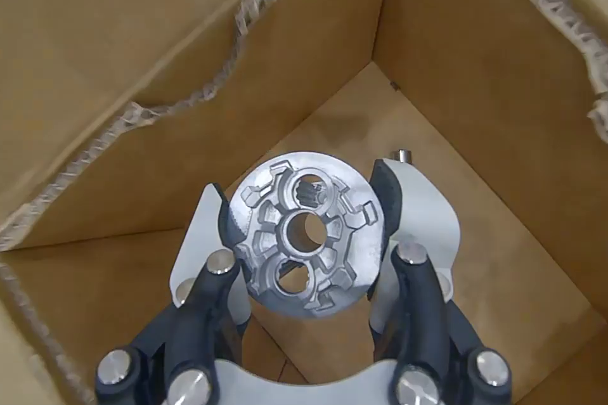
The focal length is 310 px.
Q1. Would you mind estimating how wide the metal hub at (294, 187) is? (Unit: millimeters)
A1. Something like 52 millimeters.

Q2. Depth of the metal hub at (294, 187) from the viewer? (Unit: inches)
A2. The metal hub at (294, 187) sits about 4.2 inches away.

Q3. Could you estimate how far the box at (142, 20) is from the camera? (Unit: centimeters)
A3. About 10.4 centimeters.

